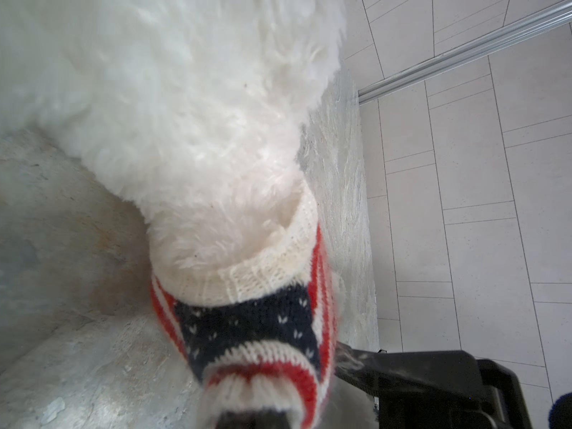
depth of the spot at pixel [97, 323] = 0.107m
depth order the spot at pixel [118, 302] vs the spot at pixel [319, 381] - farther = the spot at pixel [118, 302]
sensor-to-spot at pixel [477, 265] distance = 0.656m
